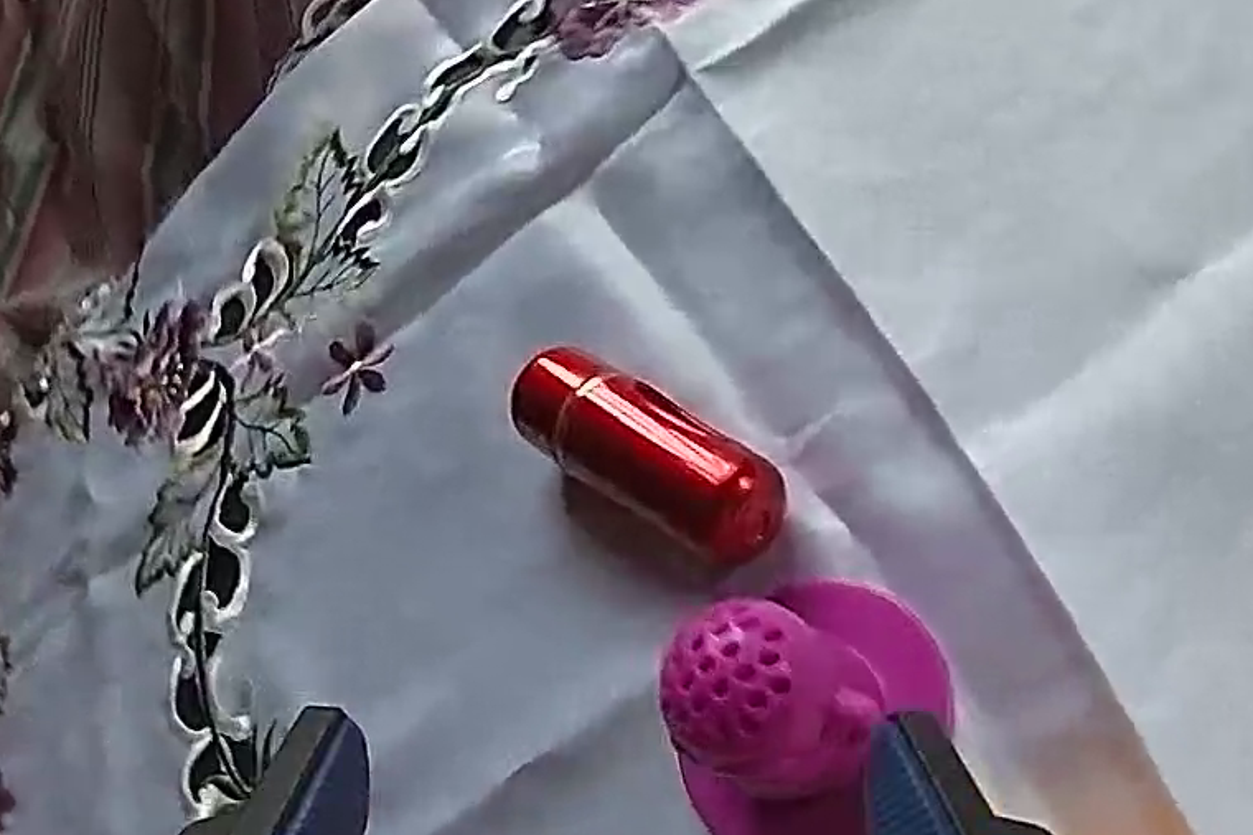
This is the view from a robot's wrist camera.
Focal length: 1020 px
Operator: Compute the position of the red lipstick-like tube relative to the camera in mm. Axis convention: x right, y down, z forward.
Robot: 2, -4, 216
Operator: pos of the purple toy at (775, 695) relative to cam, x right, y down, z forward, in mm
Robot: 26, 38, 155
